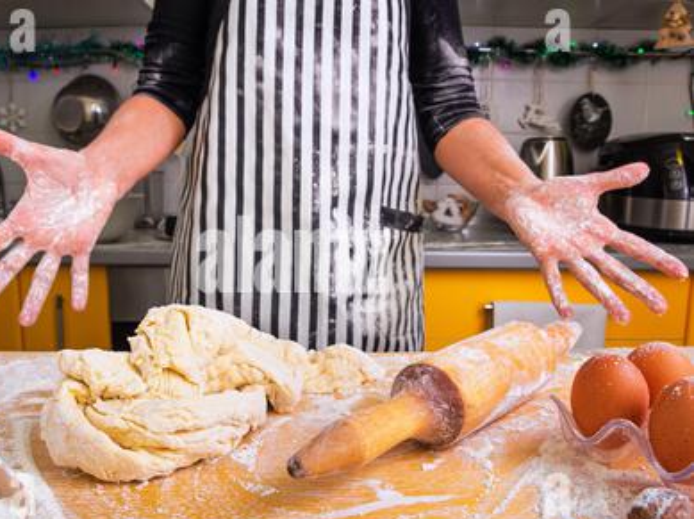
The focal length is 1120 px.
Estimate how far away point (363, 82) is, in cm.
94.8
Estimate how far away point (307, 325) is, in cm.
93.5
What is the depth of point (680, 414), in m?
0.684
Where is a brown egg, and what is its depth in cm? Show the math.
Position in the image: (609, 393)
Edge pixels: (571, 409), (643, 378)
Apparent span = sqrt((643 - 571)^2 + (409 - 378)^2) = 78 px
True span: about 5.0 cm
Depth = focal length * true span / apparent span = 1120 * 5.0 / 78 = 71.8 cm
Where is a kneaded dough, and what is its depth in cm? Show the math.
Position in the image: (184, 391)
Edge pixels: (41, 427), (366, 355)
Apparent span = sqrt((366 - 41)^2 + (427 - 355)^2) = 333 px
True span: about 22.2 cm
Depth = focal length * true span / apparent span = 1120 * 22.2 / 333 = 74.7 cm
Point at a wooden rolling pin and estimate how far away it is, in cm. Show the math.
Position in the image: (445, 396)
Edge pixels: (291, 475), (580, 329)
Apparent span = sqrt((580 - 291)^2 + (475 - 329)^2) = 324 px
True span: about 21.3 cm
Depth = focal length * true span / apparent span = 1120 * 21.3 / 324 = 73.6 cm
